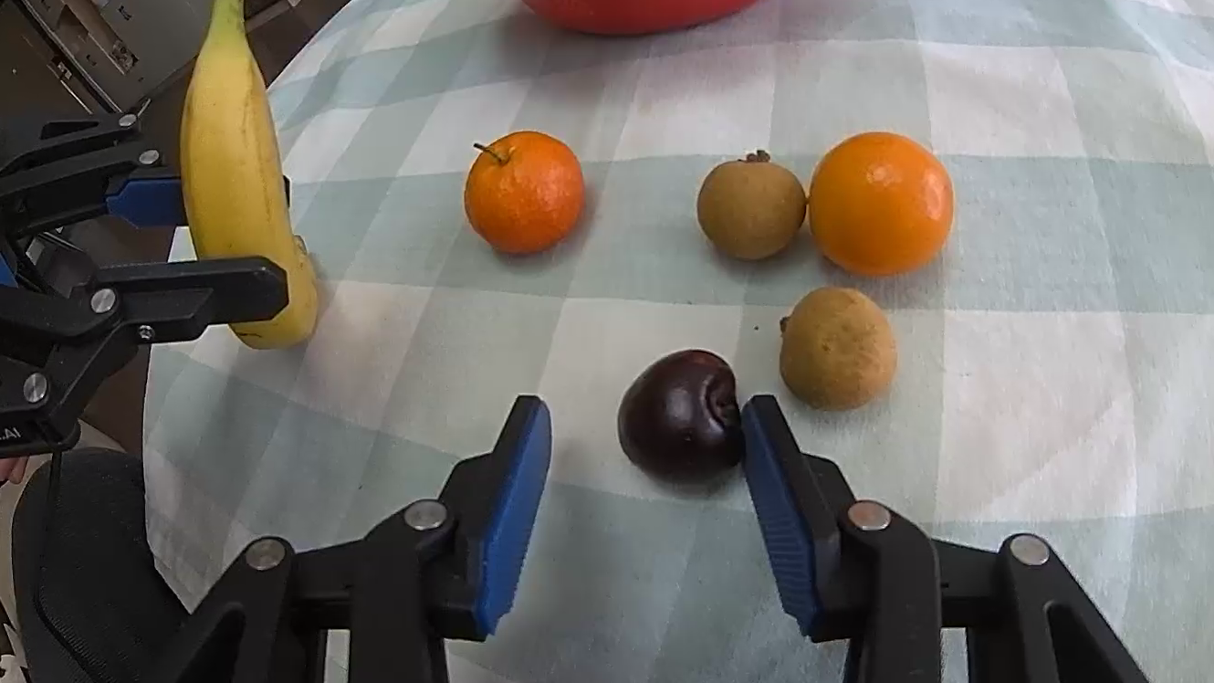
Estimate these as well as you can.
1. If a reach ended at the orange at pixel x=882, y=202 instead of the dark plum, which way must the arm go to fix it, right or left?
left
2. A horizontal scan of the image sees the orange at pixel x=882, y=202 before the dark plum. At which edge, left or right, does the scan finish?
left
